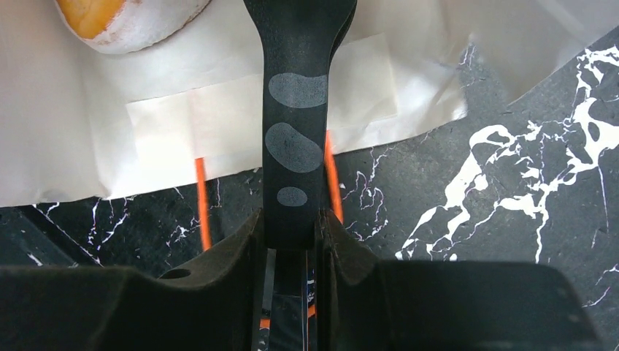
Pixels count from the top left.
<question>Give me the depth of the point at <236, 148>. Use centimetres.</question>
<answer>Roughly 18.4 centimetres from the viewpoint.</answer>
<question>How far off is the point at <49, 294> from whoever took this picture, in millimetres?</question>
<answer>It's 32 millimetres away.</answer>
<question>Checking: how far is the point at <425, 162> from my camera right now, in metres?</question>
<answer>Depth: 0.171 metres.</answer>
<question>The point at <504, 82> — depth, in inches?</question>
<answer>Around 6.4 inches.</answer>
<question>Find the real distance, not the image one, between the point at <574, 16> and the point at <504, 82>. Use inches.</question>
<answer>About 1.8 inches apart.</answer>
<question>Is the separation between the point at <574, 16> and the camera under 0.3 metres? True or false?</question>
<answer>true</answer>
